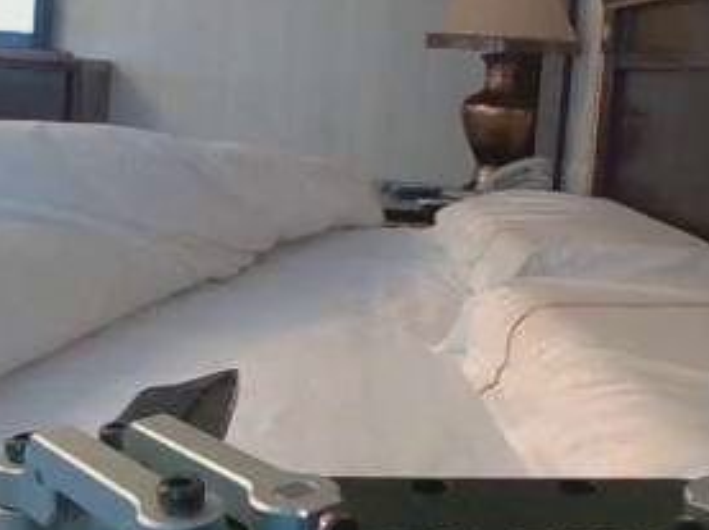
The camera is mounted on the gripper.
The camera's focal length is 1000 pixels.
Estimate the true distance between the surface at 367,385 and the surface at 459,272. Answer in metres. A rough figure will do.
About 0.65 metres
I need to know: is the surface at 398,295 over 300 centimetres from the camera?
No
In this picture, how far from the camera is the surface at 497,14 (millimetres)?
About 2587 millimetres
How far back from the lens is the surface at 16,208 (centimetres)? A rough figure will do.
About 115 centimetres
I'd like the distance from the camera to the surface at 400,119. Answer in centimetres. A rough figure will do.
About 405 centimetres
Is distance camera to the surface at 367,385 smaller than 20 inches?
No
